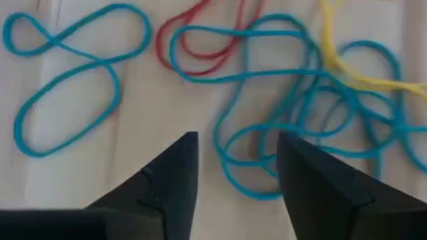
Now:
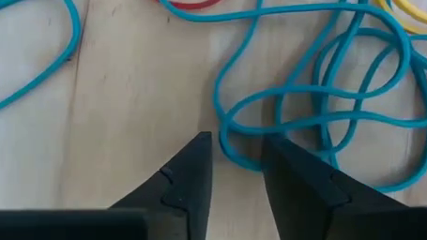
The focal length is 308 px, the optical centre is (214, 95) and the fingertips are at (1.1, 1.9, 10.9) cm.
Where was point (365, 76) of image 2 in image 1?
[323, 121]
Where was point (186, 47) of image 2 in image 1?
[193, 102]
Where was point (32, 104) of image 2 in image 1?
[86, 144]
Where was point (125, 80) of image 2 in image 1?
[150, 125]
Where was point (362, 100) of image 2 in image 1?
[323, 138]
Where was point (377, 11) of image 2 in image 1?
[330, 75]
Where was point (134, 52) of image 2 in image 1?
[157, 106]
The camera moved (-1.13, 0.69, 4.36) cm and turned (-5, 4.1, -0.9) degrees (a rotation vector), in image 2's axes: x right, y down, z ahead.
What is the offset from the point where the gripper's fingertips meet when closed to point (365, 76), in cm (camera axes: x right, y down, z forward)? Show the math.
Match in image 1: (323, 121)
Lens distortion: small
Corrected for the turn = (323, 121) rotated by (5, -4.1, 0.9) degrees = (298, 95)
Parallax in x = 298 - 365 = -67 px
Pixels from centre = 298 - 214 = 84 px
Depth = (focal length × move right - pixels from centre × move ahead) / parallax = (308 × (-1.13) - 84 × 4.36) / (-67) = (-348.04 - 366.24) / (-67) = -714.28 / (-67) = 10.7 cm
Right of the camera = (x - centre x) × depth / focal length = (365 - 214) × 10.7 / 308 = 5.2 cm
Down from the camera = (y - centre y) × depth / focal length = (76 - 95) × 10.7 / 308 = -0.7 cm
Offset = (right, down, depth) - fingertips = (5.2, -0.7, 10.7) - (1.1, 1.9, 10.9) = (4.1, -2.6, -0.2) cm
Between the fingers? no
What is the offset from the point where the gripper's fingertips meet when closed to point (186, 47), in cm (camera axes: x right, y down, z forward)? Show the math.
Match in image 1: (193, 102)
Lens distortion: small
Corrected for the turn = (193, 102) rotated by (5, -4.1, 0.9) degrees = (171, 75)
Parallax in y = 75 - 47 = 28 px
Pixels from centre = 75 - 95 = -20 px
Depth = (focal length × move down - pixels from centre × move ahead) / parallax = (308 × 0.69 - (-20) × 4.36) / 28 = (212.52 - (-87.2)) / 28 = 299.72 / 28 = 10.7 cm
Right of the camera = (x - centre x) × depth / focal length = (186 - 214) × 10.7 / 308 = -1.0 cm
Down from the camera = (y - centre y) × depth / focal length = (47 - 95) × 10.7 / 308 = -1.7 cm
Offset = (right, down, depth) - fingertips = (-1.0, -1.7, 10.7) - (1.1, 1.9, 10.9) = (-2.1, -3.6, -0.2) cm
Between the fingers? no
